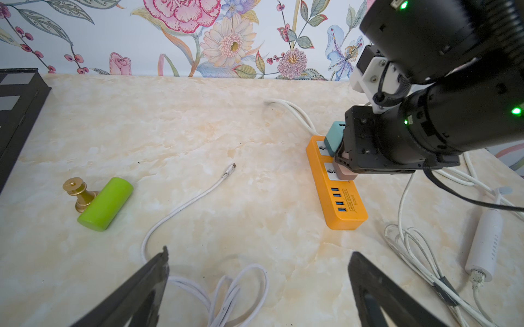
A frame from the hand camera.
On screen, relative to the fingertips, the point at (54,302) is lower.
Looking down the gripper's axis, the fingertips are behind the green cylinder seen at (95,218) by 0.09 m.
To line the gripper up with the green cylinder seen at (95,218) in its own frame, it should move 0.18 m left and 0.06 m down.
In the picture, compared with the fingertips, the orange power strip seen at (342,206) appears higher.
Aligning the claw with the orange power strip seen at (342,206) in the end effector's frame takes 0.12 m right and 0.08 m down.
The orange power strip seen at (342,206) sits 0.20 m from the gripper's fingertips.
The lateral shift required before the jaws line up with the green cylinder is 0.18 m left.
